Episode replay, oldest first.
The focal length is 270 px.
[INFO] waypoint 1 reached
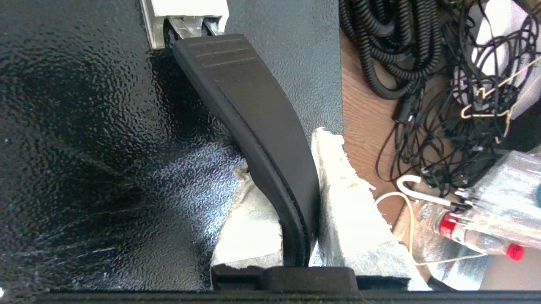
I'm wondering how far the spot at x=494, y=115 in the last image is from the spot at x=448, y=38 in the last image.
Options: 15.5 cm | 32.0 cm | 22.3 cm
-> 22.3 cm
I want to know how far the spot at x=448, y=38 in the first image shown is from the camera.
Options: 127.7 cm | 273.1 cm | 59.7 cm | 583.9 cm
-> 59.7 cm
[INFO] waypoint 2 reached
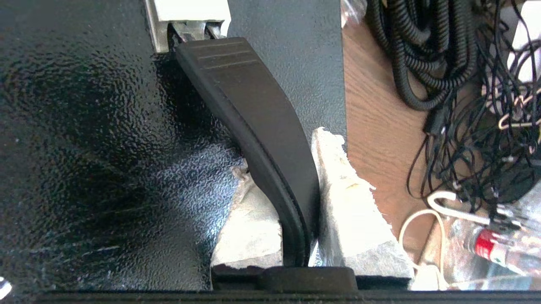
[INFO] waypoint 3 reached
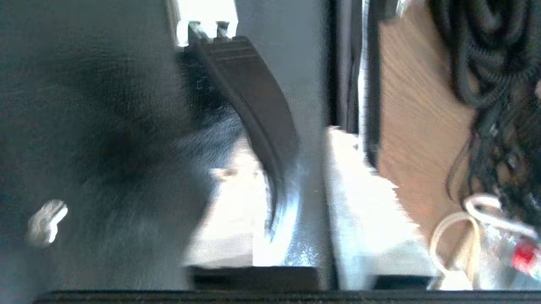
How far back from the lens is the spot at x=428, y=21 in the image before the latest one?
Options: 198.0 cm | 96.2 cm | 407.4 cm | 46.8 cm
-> 46.8 cm
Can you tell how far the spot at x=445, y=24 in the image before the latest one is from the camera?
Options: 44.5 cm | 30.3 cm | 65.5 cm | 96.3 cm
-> 44.5 cm
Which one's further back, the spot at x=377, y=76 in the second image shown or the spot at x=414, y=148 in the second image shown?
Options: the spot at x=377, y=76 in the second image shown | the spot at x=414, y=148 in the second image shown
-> the spot at x=414, y=148 in the second image shown
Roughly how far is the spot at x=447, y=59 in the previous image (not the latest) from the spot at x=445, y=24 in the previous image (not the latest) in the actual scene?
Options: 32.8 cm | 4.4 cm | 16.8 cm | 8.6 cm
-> 8.6 cm
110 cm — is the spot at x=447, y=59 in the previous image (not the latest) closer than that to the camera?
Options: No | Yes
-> Yes
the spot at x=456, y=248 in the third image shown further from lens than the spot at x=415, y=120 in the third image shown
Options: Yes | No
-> Yes
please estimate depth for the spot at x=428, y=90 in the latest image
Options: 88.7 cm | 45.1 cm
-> 45.1 cm
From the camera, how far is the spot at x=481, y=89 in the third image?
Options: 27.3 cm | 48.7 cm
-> 48.7 cm
